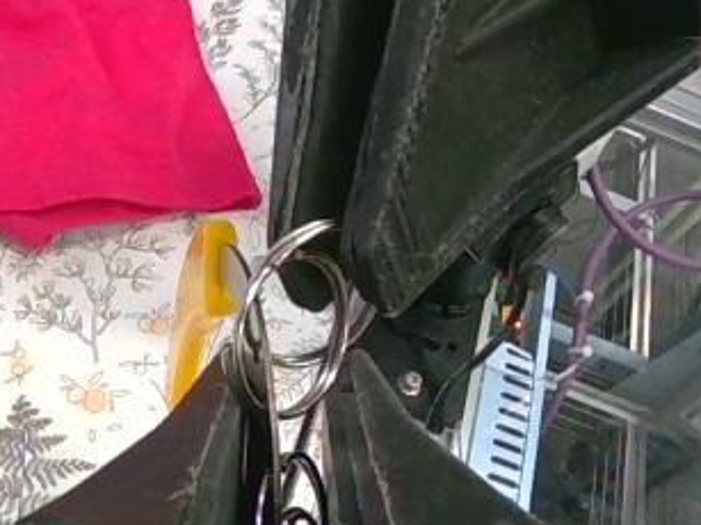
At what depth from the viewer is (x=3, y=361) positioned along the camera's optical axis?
0.457 m

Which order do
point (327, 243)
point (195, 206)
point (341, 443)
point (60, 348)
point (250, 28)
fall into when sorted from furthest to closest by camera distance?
point (250, 28)
point (195, 206)
point (60, 348)
point (327, 243)
point (341, 443)

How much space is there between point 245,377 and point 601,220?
566 millimetres

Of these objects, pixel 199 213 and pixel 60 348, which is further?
pixel 199 213

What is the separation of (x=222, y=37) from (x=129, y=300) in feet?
0.780

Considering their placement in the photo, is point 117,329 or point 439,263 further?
point 117,329

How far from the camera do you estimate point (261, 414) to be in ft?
0.395

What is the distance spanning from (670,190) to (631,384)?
0.651 feet

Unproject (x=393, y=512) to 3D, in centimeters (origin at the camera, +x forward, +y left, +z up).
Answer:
(8.0, -0.4, -2.3)

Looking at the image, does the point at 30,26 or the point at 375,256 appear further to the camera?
the point at 30,26

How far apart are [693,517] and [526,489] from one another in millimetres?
109

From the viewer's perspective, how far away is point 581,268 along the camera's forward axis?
62.1cm

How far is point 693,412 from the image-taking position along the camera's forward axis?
581 mm

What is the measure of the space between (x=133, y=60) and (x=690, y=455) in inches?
17.12

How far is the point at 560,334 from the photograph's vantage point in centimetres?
58.3

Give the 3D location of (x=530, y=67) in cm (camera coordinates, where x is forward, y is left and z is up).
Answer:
(13.3, -2.7, 2.9)

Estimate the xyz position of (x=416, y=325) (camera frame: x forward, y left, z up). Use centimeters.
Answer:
(53.0, -3.9, -3.7)

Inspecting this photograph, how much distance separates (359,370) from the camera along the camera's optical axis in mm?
129

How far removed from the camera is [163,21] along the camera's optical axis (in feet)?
2.002

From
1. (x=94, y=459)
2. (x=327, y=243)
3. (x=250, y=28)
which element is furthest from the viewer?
(x=250, y=28)

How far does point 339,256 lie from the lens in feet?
0.402

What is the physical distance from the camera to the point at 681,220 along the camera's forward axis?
686 mm
